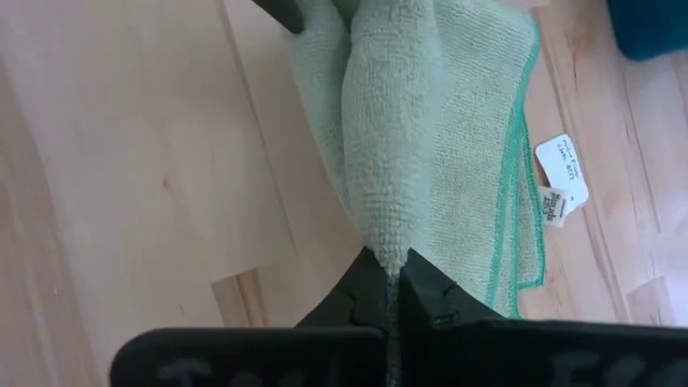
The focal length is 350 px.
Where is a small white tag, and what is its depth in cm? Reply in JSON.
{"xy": [553, 195], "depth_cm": 22.6}
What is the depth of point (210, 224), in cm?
16.6
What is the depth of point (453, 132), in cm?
19.5
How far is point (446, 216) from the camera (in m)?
0.193
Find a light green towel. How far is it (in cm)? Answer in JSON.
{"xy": [414, 66], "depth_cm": 11.3}
